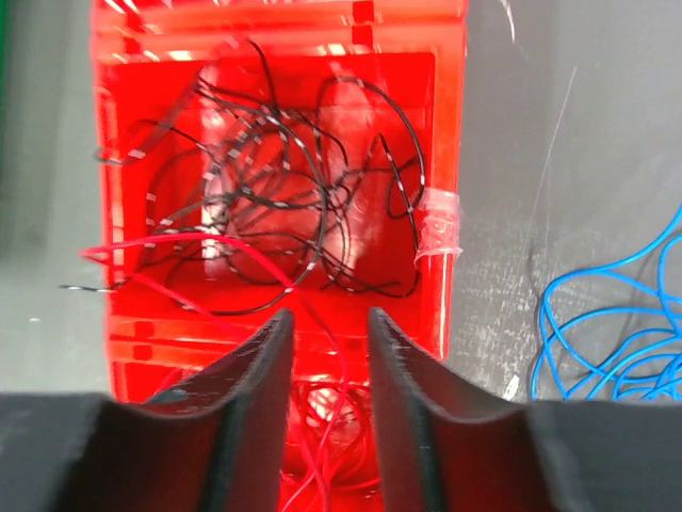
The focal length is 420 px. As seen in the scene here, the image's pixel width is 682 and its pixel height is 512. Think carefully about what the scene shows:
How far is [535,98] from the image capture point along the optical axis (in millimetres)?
208

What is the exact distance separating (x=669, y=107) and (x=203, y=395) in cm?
24.1

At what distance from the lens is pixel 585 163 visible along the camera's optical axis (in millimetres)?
208

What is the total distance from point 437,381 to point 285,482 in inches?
1.38

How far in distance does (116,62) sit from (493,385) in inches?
9.29

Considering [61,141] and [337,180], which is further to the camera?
[61,141]

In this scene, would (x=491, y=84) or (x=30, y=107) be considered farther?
(x=30, y=107)

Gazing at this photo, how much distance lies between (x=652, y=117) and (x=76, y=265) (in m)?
0.336

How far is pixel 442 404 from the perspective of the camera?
0.228 ft

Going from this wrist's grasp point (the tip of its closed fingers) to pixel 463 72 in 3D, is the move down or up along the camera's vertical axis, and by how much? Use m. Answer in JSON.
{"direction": "up", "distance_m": 0.084}

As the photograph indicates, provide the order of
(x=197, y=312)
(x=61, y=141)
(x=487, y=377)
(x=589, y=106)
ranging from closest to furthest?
(x=197, y=312) < (x=589, y=106) < (x=487, y=377) < (x=61, y=141)

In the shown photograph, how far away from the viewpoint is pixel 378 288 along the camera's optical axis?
22.8 centimetres

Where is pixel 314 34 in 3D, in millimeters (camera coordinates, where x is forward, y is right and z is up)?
(146, -9, 79)

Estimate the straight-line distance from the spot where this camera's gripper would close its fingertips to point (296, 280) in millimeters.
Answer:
79

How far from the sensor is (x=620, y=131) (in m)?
0.203

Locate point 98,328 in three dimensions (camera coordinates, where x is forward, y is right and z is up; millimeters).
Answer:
(269, -157, -44)

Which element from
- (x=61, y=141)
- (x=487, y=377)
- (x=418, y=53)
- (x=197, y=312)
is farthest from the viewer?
(x=61, y=141)

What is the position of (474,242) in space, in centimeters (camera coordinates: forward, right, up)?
(22.2, 7.1, 0.9)

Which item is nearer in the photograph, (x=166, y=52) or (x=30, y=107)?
(x=166, y=52)

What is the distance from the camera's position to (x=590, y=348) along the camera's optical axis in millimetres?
217

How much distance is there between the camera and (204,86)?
7.22 inches

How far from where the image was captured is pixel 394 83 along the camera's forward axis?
16.9 centimetres

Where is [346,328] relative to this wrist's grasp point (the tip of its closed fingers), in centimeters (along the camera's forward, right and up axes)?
(1.9, 0.6, -0.7)

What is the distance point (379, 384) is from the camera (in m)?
0.082

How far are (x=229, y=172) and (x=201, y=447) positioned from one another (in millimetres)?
212

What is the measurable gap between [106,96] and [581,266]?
9.87 inches

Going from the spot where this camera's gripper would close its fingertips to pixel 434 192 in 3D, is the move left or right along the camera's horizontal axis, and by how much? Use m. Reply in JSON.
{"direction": "right", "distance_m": 0.036}
